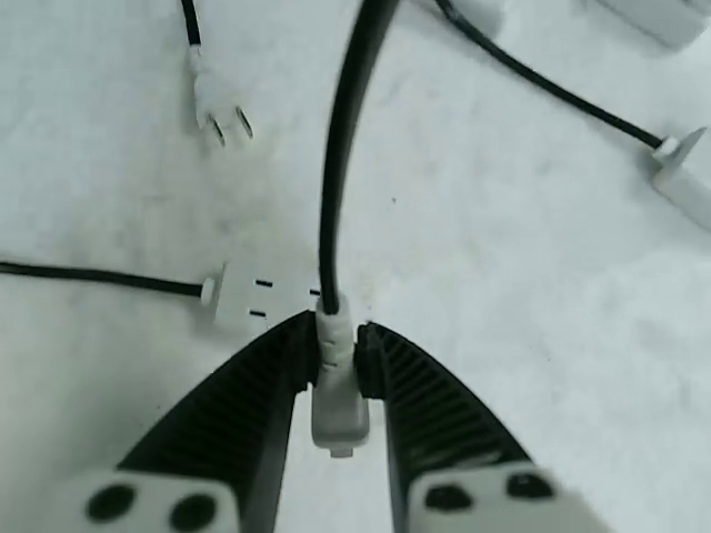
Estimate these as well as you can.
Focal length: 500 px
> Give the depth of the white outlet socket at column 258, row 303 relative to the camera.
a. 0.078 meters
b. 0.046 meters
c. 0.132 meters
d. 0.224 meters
d
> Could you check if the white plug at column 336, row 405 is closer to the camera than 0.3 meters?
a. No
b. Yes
b
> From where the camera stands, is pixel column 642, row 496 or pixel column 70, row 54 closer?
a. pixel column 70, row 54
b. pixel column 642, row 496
b
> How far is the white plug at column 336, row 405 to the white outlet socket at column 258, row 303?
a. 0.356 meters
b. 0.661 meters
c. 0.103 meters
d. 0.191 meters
c
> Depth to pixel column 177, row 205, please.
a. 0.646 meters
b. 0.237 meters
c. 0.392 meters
b
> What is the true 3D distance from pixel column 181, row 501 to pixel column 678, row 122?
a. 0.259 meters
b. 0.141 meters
a
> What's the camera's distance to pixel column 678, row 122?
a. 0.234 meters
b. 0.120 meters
a
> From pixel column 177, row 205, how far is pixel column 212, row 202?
0.017 meters
